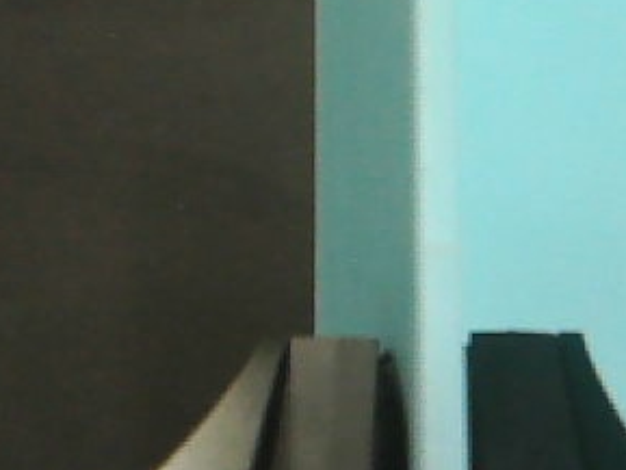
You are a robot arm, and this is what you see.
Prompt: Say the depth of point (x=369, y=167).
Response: Estimated at 14.5 cm.

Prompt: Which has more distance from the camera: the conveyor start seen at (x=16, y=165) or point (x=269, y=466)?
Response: Looks like the conveyor start seen at (x=16, y=165).

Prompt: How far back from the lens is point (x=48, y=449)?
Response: 55.1 cm or so.

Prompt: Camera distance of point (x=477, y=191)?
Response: Point (x=477, y=191) sits about 22.3 cm away.

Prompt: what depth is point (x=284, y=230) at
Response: Close to 65.5 cm.

